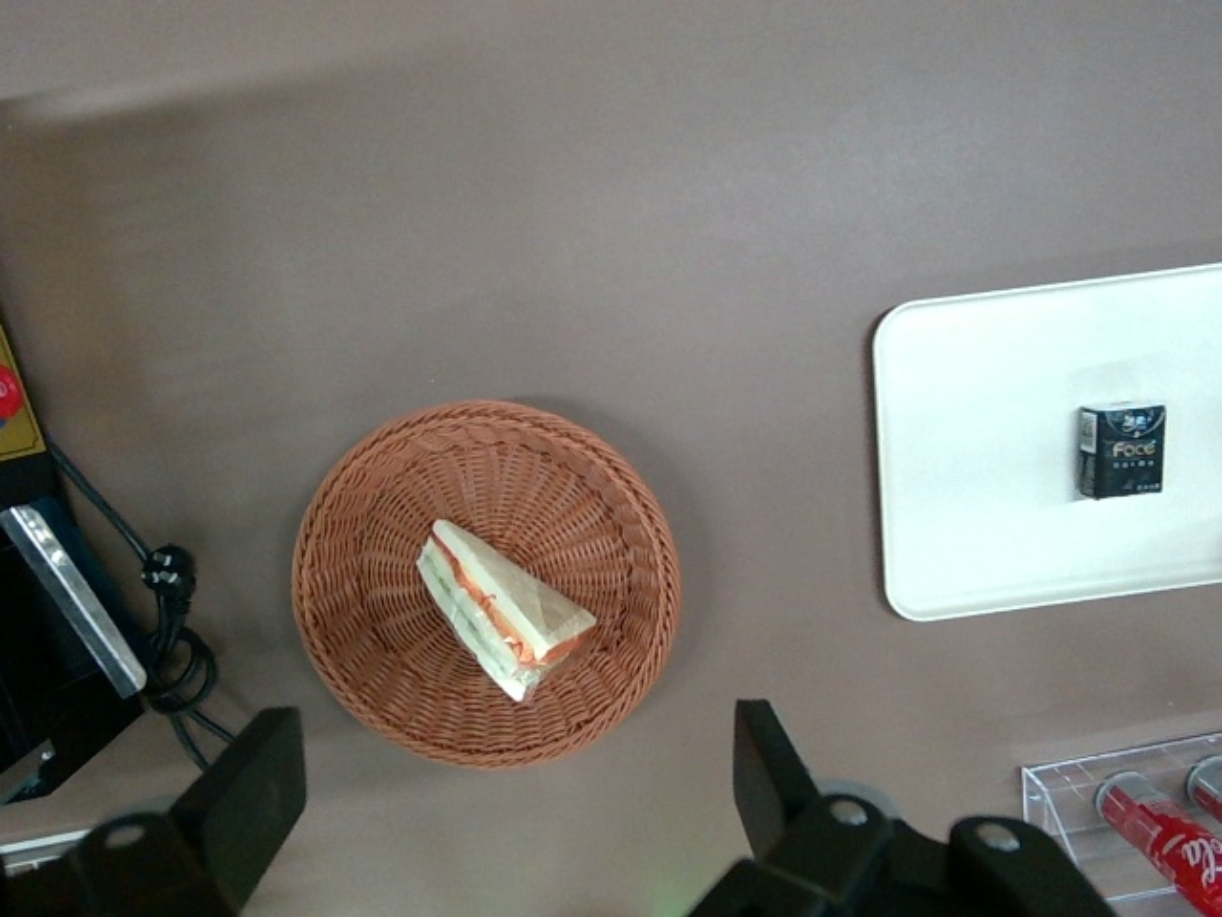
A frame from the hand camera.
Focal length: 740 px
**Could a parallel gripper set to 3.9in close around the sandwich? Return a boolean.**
true

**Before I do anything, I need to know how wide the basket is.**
Best guess: 11.4in.

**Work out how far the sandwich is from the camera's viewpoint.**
Close to 19.8in.

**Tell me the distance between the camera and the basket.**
The camera is 22.7in from the basket.

